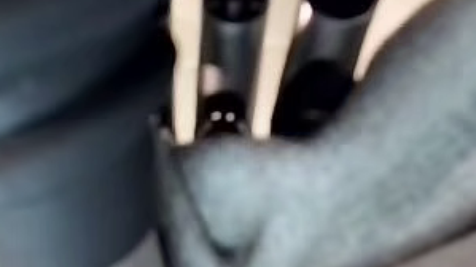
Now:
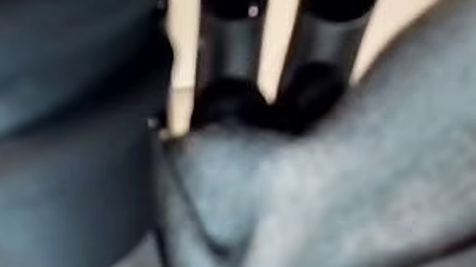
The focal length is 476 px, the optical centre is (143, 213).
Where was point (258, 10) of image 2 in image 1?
on the gripper
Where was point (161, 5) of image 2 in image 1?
on the gripper
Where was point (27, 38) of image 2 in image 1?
on the gripper
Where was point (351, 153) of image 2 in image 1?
moved
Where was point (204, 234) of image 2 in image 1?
moved
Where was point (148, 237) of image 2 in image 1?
on the gripper
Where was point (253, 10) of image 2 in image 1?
on the gripper
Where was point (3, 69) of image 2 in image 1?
on the gripper
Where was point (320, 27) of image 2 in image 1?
on the gripper
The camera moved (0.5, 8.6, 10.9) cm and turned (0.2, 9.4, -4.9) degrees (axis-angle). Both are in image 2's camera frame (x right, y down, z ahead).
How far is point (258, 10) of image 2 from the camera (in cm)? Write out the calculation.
Match in image 1: it moves with the camera, so can't triangulate
Depth by eye ~ 10.2 cm
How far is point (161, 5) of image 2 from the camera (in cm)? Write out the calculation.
Match in image 1: it moves with the camera, so can't triangulate
Depth by eye ~ 6.4 cm
